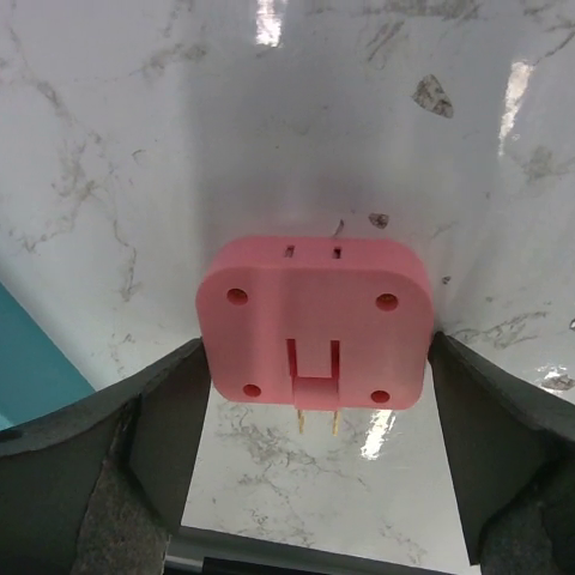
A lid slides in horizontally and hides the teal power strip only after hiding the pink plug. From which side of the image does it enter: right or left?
right

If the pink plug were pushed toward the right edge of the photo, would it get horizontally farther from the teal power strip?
yes

